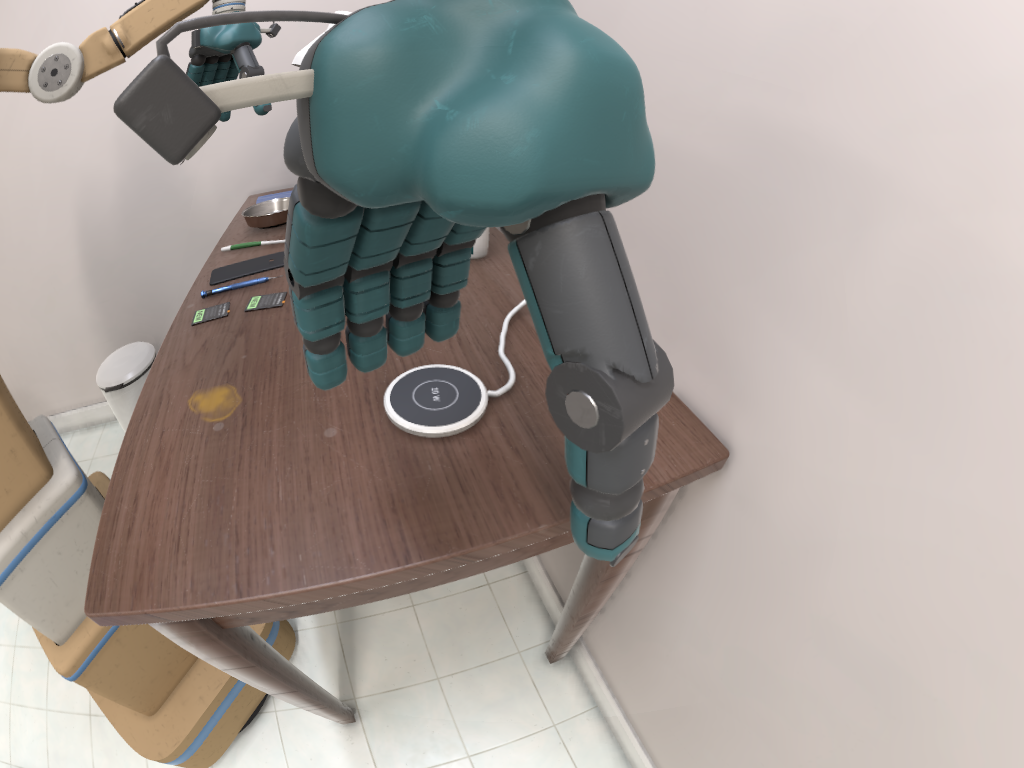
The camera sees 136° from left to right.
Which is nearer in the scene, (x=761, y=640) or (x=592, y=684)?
(x=761, y=640)

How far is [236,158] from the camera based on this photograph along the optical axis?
1.018 meters

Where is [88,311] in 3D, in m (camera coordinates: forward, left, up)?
(1.012, 1.549, 0.265)

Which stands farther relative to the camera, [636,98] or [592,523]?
[592,523]

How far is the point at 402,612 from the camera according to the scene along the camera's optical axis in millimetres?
930

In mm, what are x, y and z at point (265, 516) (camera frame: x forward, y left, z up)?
(289, 194, -104)

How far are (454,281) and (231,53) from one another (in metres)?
0.663

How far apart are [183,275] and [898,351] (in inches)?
67.61

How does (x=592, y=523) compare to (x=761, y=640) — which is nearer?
(x=592, y=523)

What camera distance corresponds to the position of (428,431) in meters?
0.367

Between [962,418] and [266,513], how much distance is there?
1.661 ft

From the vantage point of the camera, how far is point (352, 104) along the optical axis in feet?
0.281

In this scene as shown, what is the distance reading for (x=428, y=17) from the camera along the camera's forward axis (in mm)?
84

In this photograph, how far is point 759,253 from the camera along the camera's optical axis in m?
0.312

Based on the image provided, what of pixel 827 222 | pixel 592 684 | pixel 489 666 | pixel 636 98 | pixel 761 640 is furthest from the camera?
pixel 489 666

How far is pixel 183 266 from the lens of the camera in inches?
44.50

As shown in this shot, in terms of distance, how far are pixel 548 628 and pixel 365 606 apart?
17.90 inches

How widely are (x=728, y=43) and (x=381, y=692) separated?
1.212 meters

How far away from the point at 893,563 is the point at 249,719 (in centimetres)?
114.6

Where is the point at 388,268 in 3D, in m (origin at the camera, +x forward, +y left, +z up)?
(0.218, 0.066, 0.062)

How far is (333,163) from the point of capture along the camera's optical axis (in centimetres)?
9.7

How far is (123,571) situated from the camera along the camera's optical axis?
0.219 metres

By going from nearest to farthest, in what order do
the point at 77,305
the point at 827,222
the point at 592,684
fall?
the point at 827,222 → the point at 592,684 → the point at 77,305
